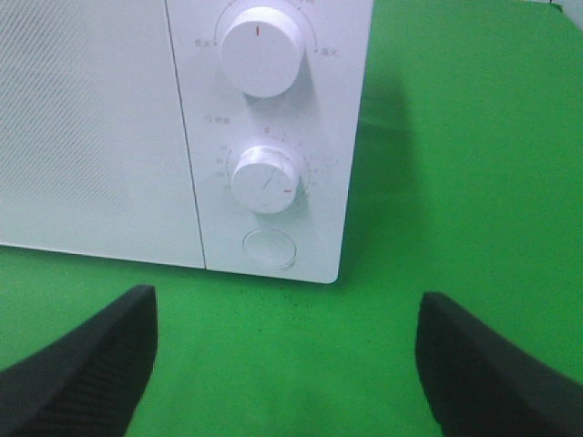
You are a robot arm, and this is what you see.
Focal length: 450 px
Camera distance of pixel (260, 310) (inches)? Number only.
12.3

What's the range from the camera to pixel (176, 104) (inches)? Number only.
9.5

Pixel (64, 386) is how far from the camera (inches)? Number only.
2.7

